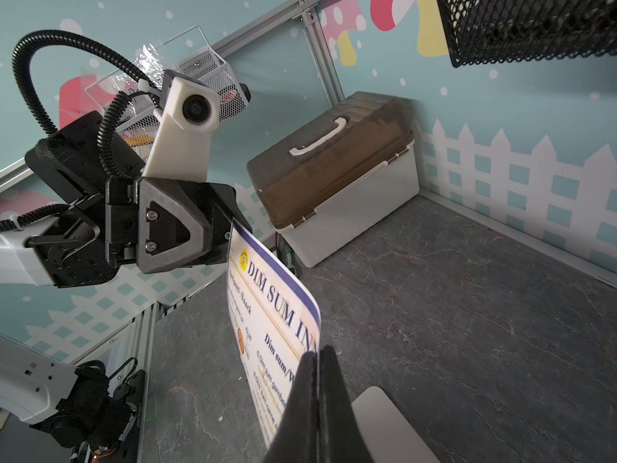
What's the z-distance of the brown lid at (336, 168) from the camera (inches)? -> 19.3 inches
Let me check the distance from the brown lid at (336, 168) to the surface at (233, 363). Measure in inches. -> 15.8 inches
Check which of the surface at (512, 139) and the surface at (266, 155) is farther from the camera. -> the surface at (266, 155)
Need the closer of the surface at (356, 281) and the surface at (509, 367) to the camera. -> the surface at (509, 367)
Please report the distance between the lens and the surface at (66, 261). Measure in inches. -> 10.4 inches
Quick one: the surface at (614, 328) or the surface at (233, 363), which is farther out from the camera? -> the surface at (233, 363)
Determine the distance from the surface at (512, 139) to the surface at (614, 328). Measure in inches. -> 10.1 inches
